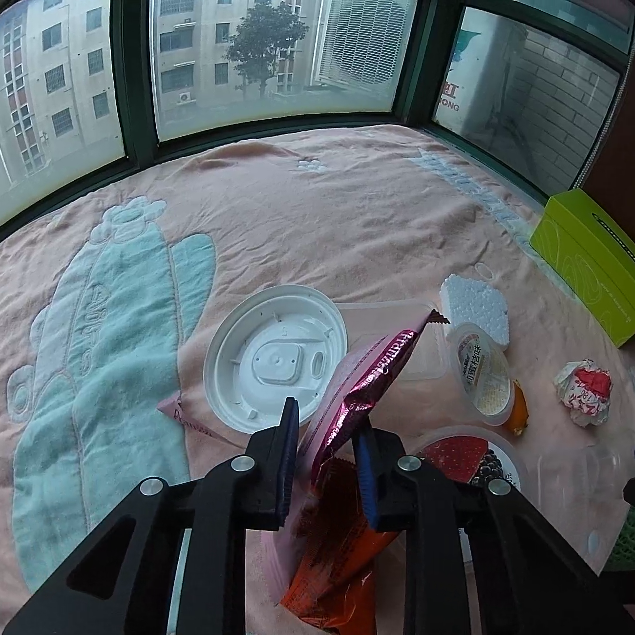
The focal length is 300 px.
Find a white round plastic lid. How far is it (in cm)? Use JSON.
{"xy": [280, 345], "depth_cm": 18.7}
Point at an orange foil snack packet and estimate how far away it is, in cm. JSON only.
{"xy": [331, 587], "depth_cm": 8.5}
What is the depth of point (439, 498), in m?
0.062
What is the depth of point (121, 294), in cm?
22.2
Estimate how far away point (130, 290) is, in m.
0.225
